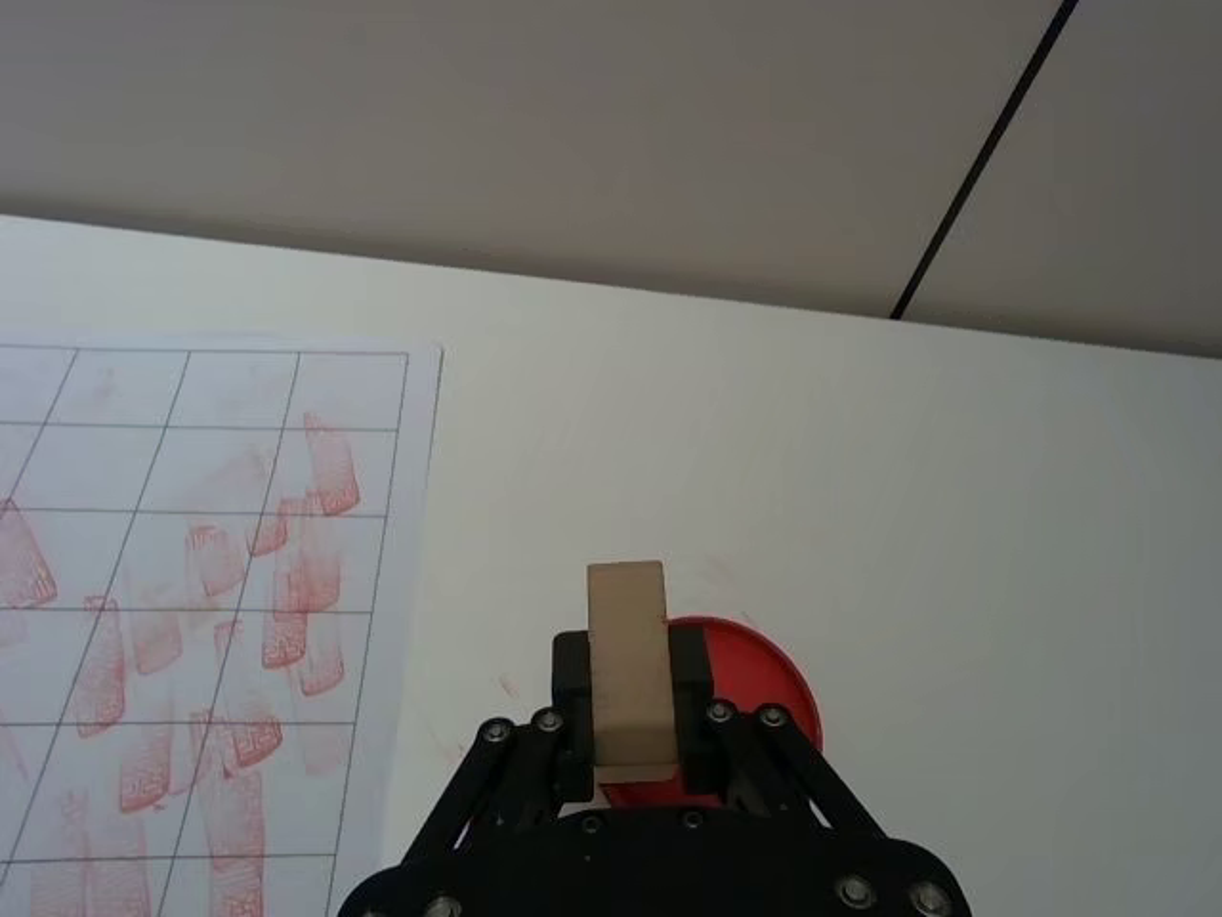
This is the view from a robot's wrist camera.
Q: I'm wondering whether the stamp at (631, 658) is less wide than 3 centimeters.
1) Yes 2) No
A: 1
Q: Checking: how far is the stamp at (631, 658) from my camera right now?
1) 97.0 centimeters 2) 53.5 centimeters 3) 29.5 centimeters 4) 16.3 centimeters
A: 4
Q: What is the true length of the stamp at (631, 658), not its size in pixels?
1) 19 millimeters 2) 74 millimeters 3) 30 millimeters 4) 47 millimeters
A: 4
